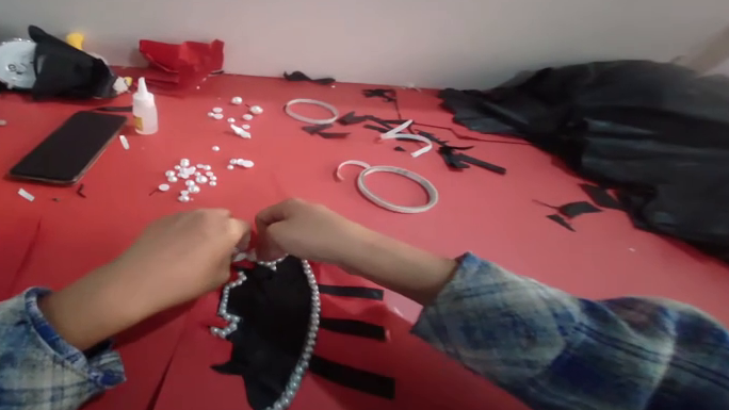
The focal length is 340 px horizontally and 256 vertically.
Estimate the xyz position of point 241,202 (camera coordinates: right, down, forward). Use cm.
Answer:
(-12.0, 0.1, 34.0)

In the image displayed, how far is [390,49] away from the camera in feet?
2.19

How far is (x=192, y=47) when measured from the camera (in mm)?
448

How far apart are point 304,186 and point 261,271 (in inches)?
5.53

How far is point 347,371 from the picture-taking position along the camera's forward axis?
0.27 m

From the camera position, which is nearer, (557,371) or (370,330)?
(557,371)

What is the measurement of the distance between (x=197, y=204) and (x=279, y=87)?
365mm

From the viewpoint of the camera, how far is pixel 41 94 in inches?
13.18

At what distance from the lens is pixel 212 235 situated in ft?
0.69

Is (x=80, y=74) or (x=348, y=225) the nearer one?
(x=348, y=225)

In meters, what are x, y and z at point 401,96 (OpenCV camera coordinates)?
(0.069, -0.259, 0.651)

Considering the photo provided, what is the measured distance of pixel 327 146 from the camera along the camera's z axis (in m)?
0.46

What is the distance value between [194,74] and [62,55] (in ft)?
0.72

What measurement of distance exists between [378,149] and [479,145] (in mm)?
159

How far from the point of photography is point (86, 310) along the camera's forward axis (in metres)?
0.16

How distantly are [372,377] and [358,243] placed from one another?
12.2 cm

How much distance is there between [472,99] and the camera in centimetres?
68.0

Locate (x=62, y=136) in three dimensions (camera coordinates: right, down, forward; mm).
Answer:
(-365, -102, 317)

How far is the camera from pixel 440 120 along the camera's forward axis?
618 mm

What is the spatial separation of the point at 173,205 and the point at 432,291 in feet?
0.77
